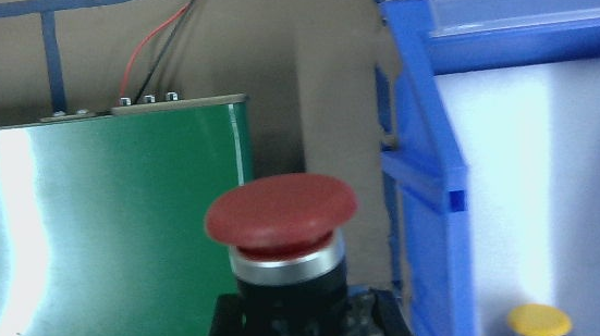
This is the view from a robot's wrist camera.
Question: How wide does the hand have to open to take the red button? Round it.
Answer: Roughly 4 cm.

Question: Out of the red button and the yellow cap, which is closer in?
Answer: The red button.

